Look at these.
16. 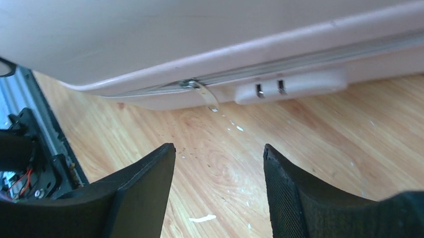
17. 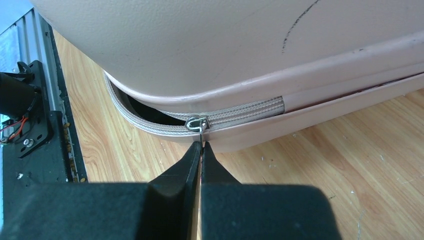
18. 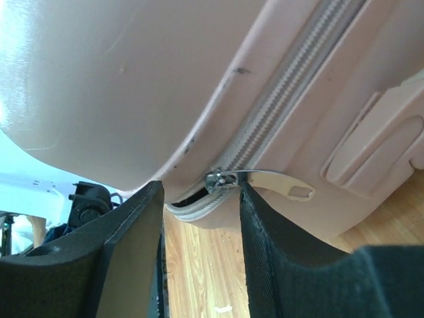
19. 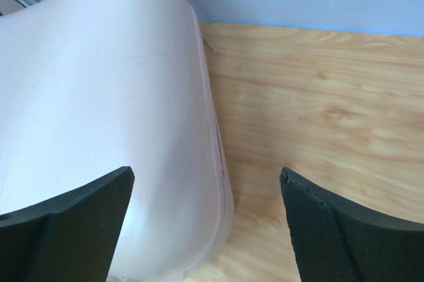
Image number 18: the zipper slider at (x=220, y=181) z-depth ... 14.4 cm.
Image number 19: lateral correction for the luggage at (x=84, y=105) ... Left by 13.2 cm.
